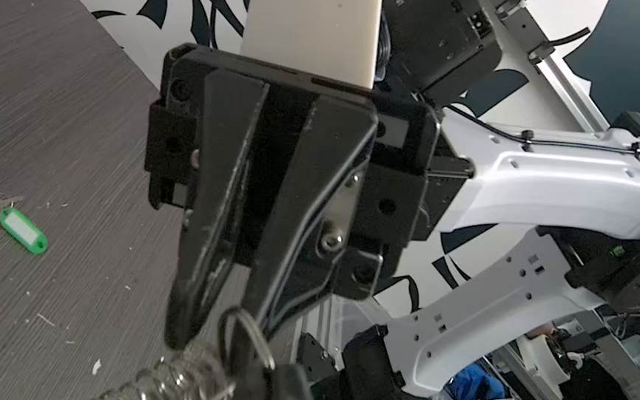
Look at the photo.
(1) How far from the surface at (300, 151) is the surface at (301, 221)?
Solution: About 2.1 centimetres
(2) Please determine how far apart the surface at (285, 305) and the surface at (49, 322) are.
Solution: About 34.0 centimetres
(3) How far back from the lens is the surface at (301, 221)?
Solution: About 12.7 centimetres
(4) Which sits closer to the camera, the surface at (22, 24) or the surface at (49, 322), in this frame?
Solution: The surface at (49, 322)
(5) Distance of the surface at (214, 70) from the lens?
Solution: About 15.3 centimetres
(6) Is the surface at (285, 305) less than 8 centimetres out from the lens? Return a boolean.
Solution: False
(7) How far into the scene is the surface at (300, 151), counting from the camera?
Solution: About 13.8 centimetres
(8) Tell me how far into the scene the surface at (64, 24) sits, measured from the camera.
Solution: About 60.4 centimetres
